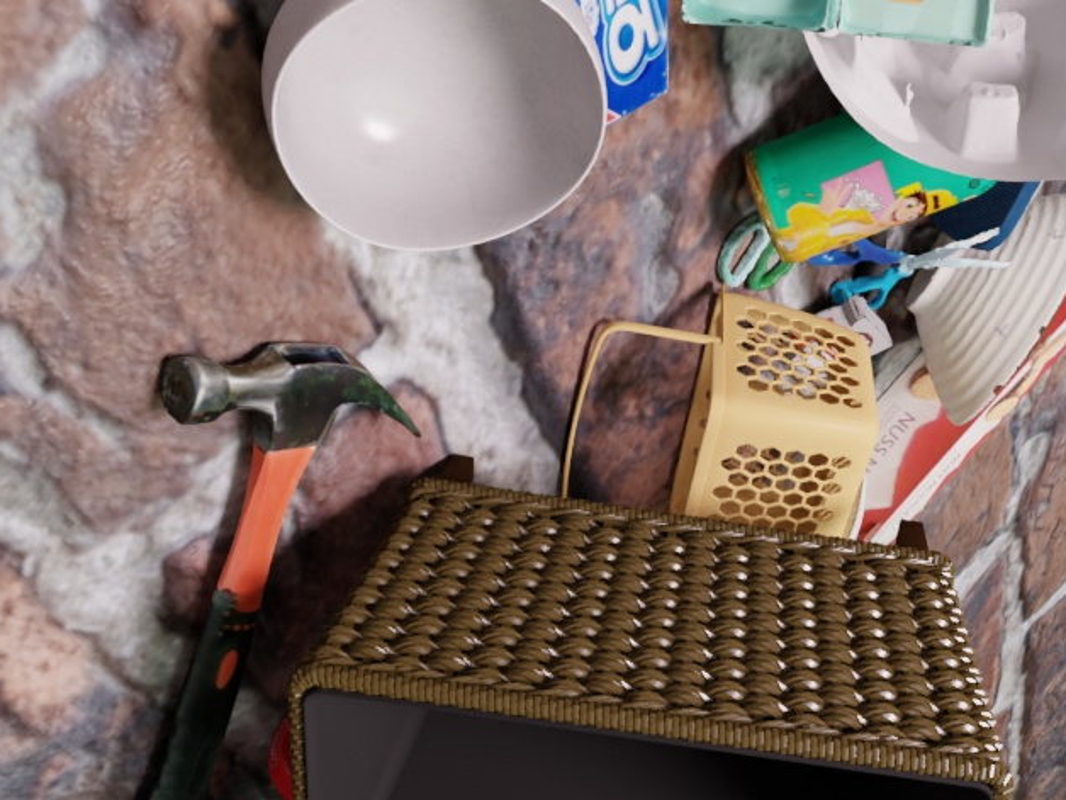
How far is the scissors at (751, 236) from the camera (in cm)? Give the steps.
Opposite edges: (789, 135), (753, 291)
True size across the view ≈ 9.3 cm
Size in the image = √((789 − 753)² + (291 − 135)²) = 160 px
Focal length ≈ 1560 px
Depth = focal length × true size / size in the image = 1560 × 9.3 / 160 = 90.7 cm
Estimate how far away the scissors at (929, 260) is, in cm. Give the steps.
Opposite edges: (834, 283), (995, 236)
True size across the view ≈ 10.4 cm
Size in the image = √((995 − 834)² + (283 − 236)²) = 168 px
Depth = focal length × true size / size in the image = 1560 × 10.4 / 168 = 96.6 cm
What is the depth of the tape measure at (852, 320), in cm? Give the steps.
Opposite edges: (832, 306), (889, 348)
True size across the view ≈ 4.6 cm
Size in the image = √((889 − 832)² + (348 − 306)²) = 71 px
Depth = focal length × true size / size in the image = 1560 × 4.6 / 71 = 101.1 cm
